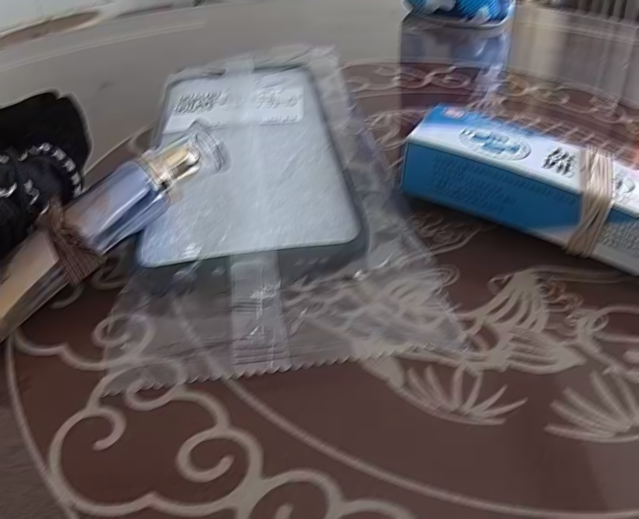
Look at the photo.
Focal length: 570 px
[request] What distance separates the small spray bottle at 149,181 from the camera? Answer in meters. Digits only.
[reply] 0.17
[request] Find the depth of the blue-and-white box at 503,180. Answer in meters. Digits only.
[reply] 0.18
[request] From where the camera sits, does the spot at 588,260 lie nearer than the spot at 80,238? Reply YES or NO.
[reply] NO
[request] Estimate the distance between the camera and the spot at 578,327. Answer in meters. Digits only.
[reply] 0.16
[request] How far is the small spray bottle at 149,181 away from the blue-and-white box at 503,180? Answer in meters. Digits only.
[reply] 0.11
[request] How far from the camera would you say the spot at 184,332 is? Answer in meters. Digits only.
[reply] 0.16
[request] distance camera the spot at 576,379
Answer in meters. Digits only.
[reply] 0.14
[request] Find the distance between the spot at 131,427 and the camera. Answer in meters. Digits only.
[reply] 0.13
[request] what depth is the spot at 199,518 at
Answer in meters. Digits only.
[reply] 0.11
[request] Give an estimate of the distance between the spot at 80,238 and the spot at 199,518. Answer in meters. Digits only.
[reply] 0.09
